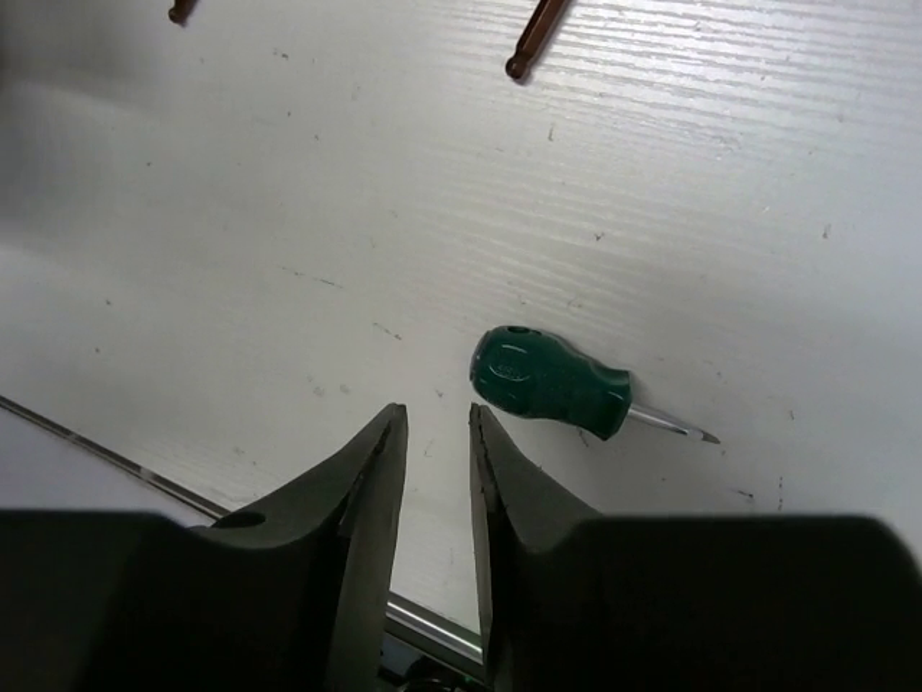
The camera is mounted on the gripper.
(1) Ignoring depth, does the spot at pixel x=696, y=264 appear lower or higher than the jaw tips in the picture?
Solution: Higher
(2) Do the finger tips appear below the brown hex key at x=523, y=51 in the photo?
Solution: Yes
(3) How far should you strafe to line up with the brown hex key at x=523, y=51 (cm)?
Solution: Right: 2.8 centimetres
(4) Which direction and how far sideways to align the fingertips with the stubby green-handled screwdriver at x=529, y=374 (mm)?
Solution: Right: 31 millimetres
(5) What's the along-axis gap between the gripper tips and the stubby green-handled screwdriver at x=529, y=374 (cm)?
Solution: Approximately 4.5 centimetres
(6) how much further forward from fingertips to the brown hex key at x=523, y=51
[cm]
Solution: Approximately 12.8 centimetres
